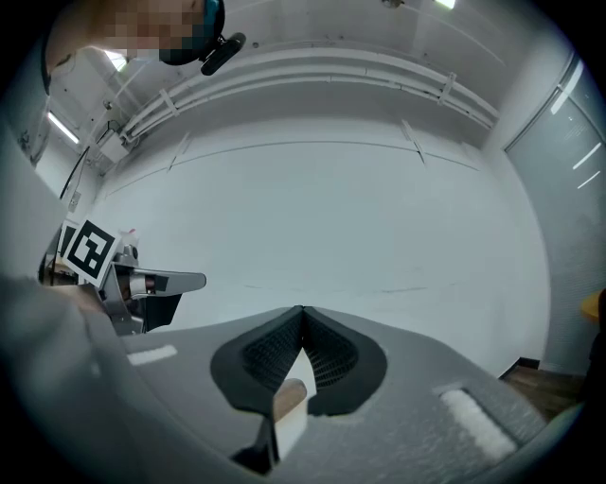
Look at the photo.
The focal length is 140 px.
**Which is closer to where the photo was taken from, pixel (379, 200) or pixel (192, 129)?
1: pixel (379, 200) 2: pixel (192, 129)**
1

**In the actual world, pixel (192, 167) is how far from pixel (379, 200)?
1: 309 cm 2: 1172 cm 3: 601 cm 4: 158 cm**
4

**What's the range from the camera to pixel (232, 180)?
1: 450 cm 2: 206 cm 3: 94 cm**
3

**What is the distance between pixel (298, 123) and pixel (411, 233), measured point to point?
1: 72 cm 2: 39 cm 3: 22 cm 4: 132 cm**
4

**What's the z-distance of pixel (411, 233) from the camera?
1: 38 cm 2: 71 cm**
2

**How far is pixel (298, 123) from where the picture was taken?
1: 657 cm 2: 204 cm 3: 366 cm 4: 114 cm**
4

